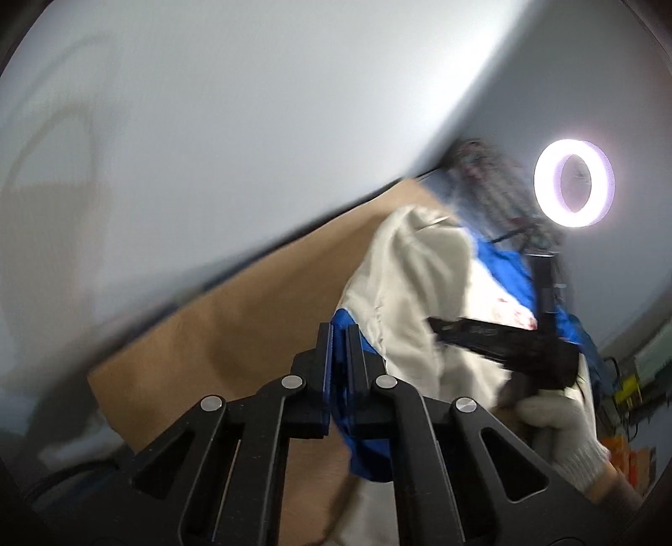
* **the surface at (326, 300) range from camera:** 9 in
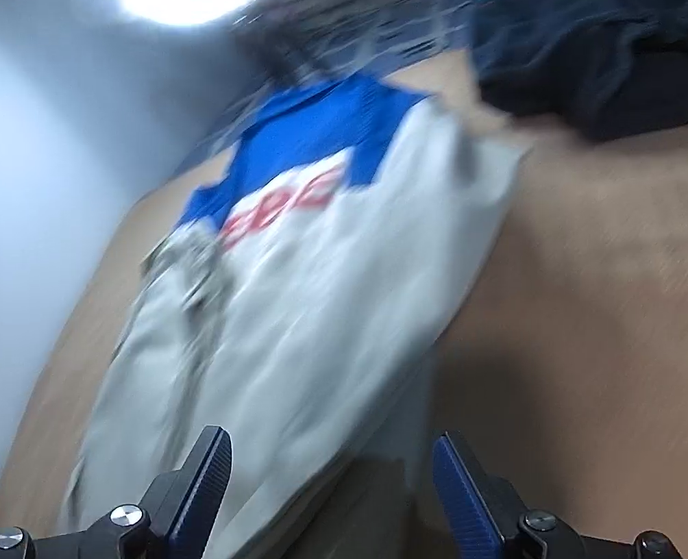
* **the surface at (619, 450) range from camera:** 5 in
